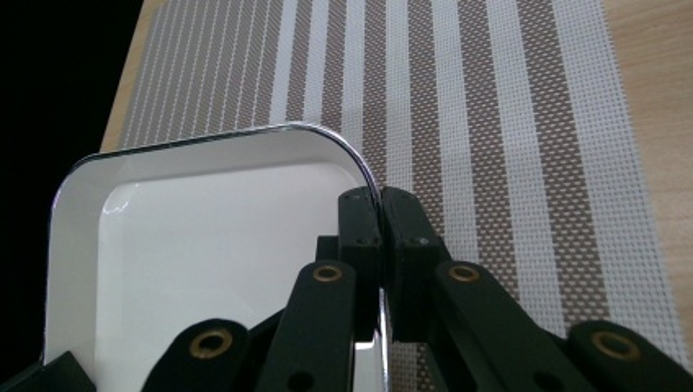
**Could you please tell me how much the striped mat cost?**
Sorry, the photo can't show its price.

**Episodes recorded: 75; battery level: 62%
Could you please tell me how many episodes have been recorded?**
75 episodes.

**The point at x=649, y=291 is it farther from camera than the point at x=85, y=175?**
No

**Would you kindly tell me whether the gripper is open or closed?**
Closed, or very nearly so, at the rim.

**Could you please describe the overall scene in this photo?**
A black gripper is positioned at the rim of a white, rounded-corner tray with a shiny edge. The tray rests partly over a woven mat with grey-brown and pale stripes, which lies on a light wood-coloured surface. The area at the far left is dark.

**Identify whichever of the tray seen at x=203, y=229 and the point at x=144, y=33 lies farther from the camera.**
point at x=144, y=33

